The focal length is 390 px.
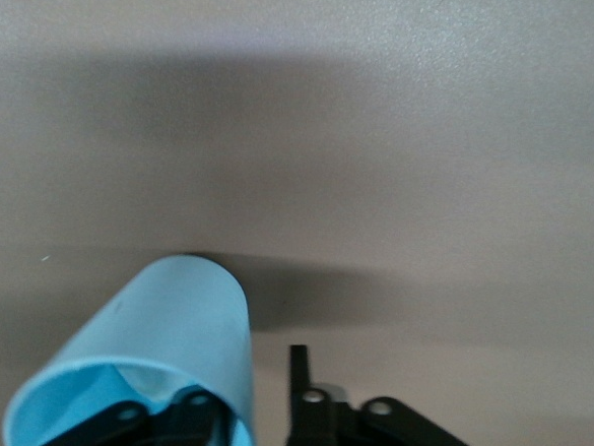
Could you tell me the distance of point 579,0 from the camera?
138mm

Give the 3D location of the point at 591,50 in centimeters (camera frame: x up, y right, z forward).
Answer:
(6.3, 10.8, 14.4)

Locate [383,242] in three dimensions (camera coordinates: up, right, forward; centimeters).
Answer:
(-0.9, 3.9, 17.7)

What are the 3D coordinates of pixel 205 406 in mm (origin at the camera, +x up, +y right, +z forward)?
(-54, -27, 114)

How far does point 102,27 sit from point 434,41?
4.94 inches

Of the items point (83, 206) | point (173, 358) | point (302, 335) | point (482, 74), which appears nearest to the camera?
point (173, 358)

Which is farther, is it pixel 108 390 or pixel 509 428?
pixel 509 428

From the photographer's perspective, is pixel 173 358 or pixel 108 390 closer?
pixel 173 358

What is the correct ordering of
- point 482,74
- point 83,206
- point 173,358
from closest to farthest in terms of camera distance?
point 173,358, point 482,74, point 83,206

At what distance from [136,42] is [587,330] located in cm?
24.0

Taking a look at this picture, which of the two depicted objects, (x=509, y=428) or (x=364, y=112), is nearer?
(x=364, y=112)

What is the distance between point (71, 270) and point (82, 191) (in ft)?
0.142

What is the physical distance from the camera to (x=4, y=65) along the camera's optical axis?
0.507 ft

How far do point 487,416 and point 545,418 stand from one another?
0.030 m

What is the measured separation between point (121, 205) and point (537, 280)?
193mm

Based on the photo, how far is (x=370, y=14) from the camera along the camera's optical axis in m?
0.142

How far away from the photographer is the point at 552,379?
20.2cm

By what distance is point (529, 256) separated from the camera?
0.578 feet

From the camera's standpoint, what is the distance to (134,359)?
0.354ft

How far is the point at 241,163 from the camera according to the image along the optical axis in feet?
0.544

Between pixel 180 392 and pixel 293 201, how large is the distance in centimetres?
9.9

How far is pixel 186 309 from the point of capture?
0.138 m

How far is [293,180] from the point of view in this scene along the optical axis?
167mm
